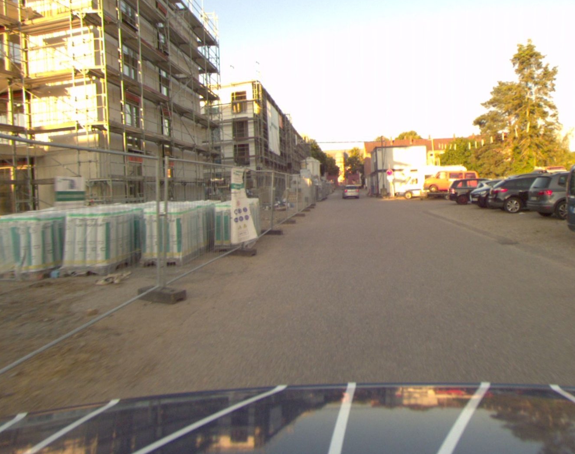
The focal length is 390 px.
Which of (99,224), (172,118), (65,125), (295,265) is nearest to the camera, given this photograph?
(99,224)

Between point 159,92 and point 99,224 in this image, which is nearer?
point 99,224

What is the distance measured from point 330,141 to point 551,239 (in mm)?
36131

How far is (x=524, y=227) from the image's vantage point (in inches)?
439

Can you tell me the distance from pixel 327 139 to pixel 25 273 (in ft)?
127

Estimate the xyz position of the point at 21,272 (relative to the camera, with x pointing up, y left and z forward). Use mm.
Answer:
(-704, 4391, 7712)

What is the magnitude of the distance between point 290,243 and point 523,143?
5158 cm

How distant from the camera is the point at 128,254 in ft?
28.3

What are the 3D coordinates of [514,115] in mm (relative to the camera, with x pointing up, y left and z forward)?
(15230, -31241, 48530)

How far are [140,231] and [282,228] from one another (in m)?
6.69

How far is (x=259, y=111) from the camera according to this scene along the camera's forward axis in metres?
46.8

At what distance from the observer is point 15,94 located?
59.5 ft

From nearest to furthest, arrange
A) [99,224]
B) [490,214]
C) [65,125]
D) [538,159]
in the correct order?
[99,224]
[490,214]
[65,125]
[538,159]

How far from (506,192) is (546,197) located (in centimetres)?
329

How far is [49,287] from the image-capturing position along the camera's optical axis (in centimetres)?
778

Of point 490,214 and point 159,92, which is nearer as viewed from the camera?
point 490,214

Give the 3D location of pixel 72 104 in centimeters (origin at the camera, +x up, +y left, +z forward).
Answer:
(498, 835, 1702)

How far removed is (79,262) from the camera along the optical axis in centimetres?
779

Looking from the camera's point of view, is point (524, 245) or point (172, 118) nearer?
point (524, 245)

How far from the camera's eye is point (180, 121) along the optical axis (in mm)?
24582

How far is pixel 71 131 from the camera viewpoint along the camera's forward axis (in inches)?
644

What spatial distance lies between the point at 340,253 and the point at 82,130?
1179cm

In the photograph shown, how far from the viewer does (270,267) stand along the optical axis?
847 centimetres
